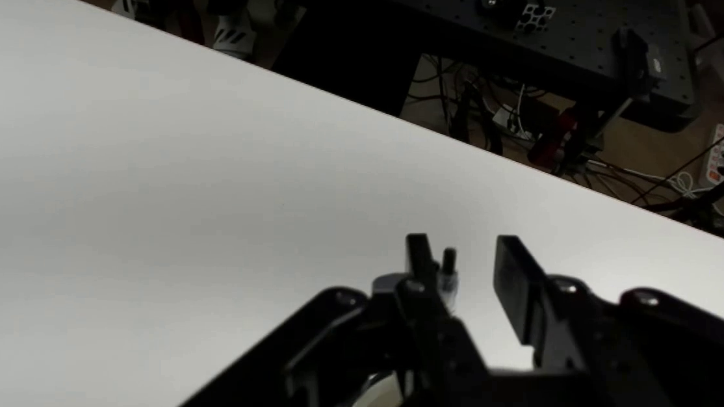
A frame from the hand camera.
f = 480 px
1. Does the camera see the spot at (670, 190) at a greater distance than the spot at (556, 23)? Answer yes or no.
Yes
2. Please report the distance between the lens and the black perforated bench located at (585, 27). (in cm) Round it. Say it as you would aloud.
Fifty centimetres
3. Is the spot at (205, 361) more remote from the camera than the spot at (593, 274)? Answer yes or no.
No
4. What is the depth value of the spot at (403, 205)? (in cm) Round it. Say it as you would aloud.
Forty centimetres
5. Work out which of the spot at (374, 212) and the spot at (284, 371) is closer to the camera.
The spot at (284, 371)
